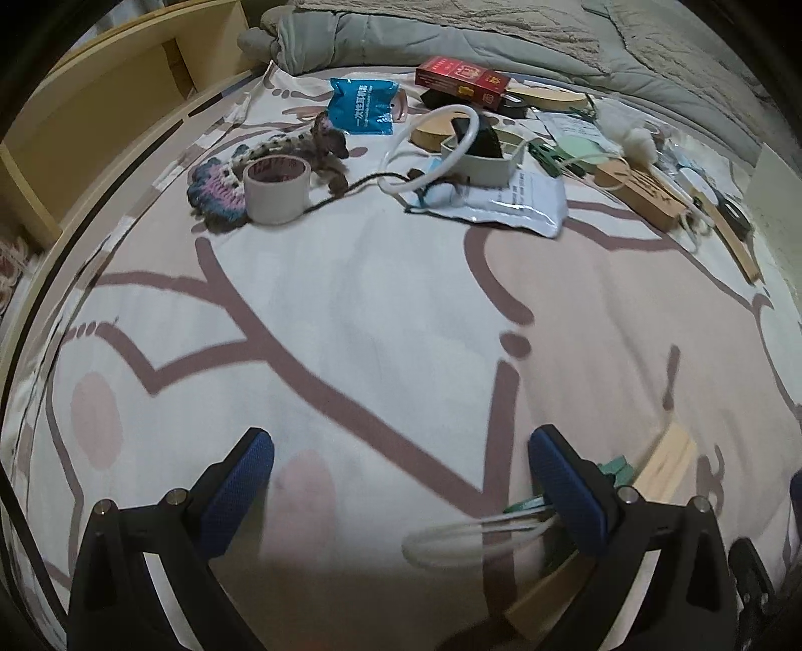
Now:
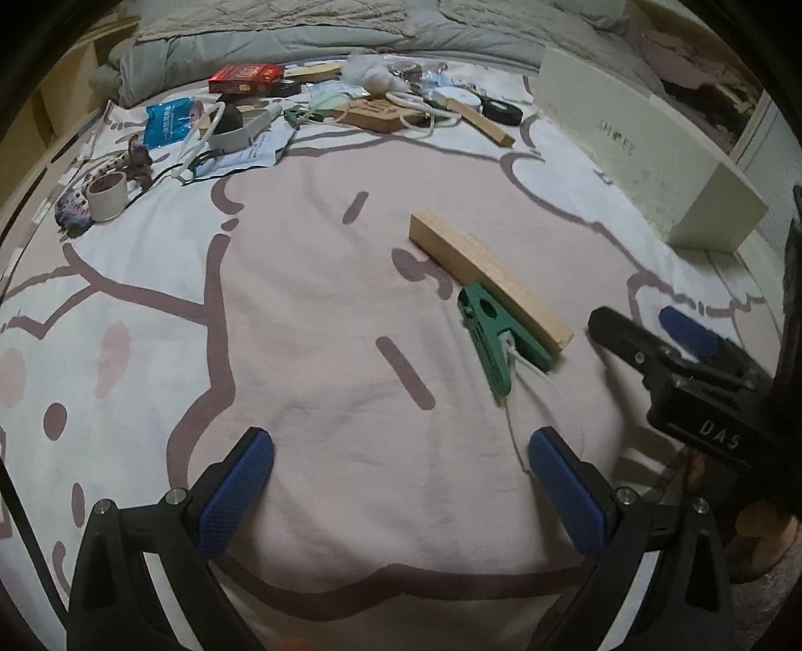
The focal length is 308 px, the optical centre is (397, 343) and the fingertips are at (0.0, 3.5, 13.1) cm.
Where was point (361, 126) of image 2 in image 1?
[633, 208]
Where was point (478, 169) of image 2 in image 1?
[744, 321]
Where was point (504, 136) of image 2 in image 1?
[756, 268]
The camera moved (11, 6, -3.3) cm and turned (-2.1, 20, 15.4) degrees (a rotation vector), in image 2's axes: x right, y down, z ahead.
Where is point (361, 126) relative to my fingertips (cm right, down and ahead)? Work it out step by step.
In image 1: (633, 208)
Lens distortion: too large to triangulate
Estimated depth ≈ 23.2 cm
Right of the camera ≈ -3.4 cm
Down from the camera ≈ -20.0 cm
From the fingertips = (right, down, depth) - fingertips = (-3.4, -20.0, 23.2) - (0.0, 3.5, 13.1) = (-3.4, -23.5, 10.1) cm
If I closed now, would that point be between the fingertips? no
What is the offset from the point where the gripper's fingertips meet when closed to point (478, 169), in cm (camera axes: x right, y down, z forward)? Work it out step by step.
In image 1: (744, 321)
Lens distortion: too large to triangulate
Estimated depth ≈ 20.5 cm
Right of the camera ≈ 6.2 cm
Down from the camera ≈ -13.5 cm
From the fingertips = (right, down, depth) - fingertips = (6.2, -13.5, 20.5) - (0.0, 3.5, 13.1) = (6.2, -17.0, 7.4) cm
If I closed now, would that point be between the fingertips? no
